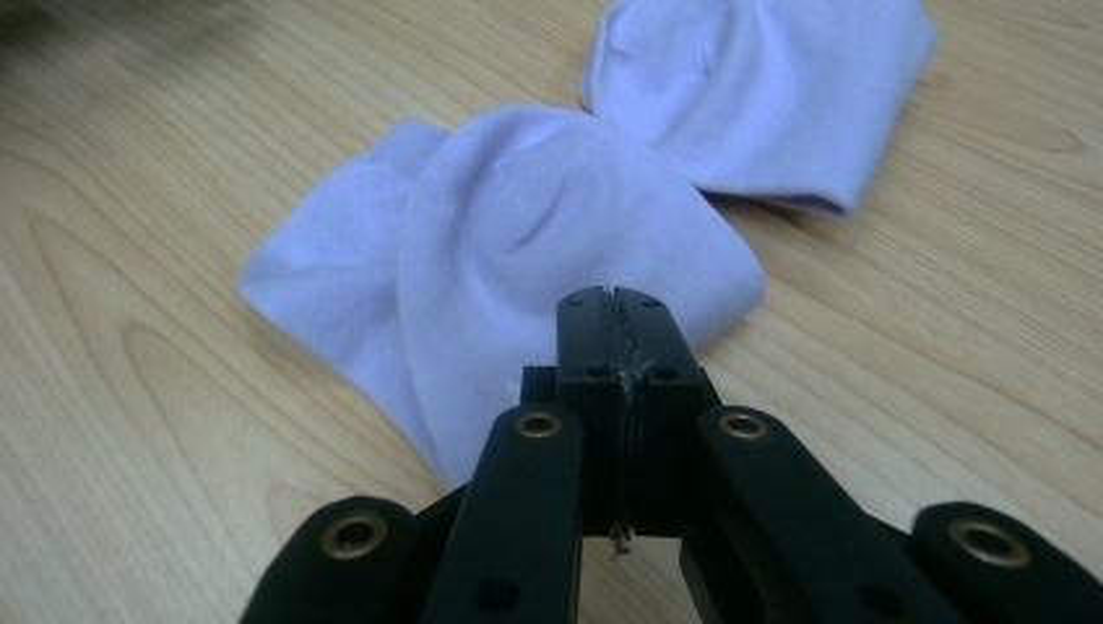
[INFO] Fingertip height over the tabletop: 2.3 cm.
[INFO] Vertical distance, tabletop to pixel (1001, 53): 0.0 cm.
